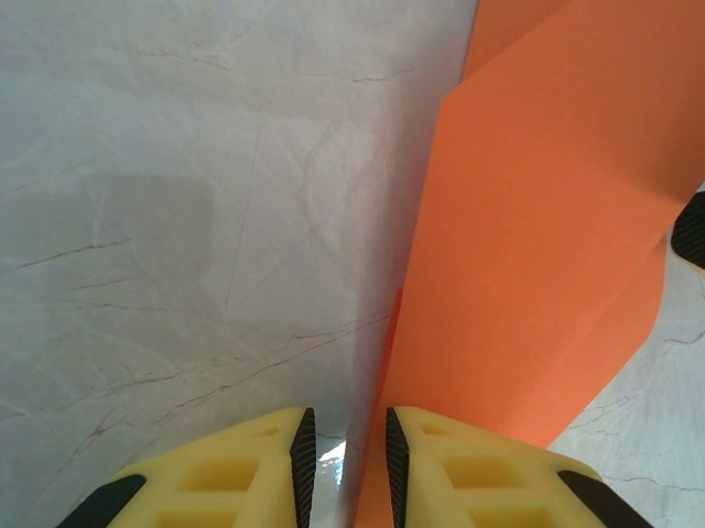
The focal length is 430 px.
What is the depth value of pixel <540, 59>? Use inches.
4 in
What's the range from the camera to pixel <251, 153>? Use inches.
3 in
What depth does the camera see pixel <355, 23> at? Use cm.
9 cm
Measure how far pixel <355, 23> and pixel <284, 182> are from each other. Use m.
0.04 m
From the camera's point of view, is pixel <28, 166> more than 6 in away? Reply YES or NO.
NO
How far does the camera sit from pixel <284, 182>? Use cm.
9 cm
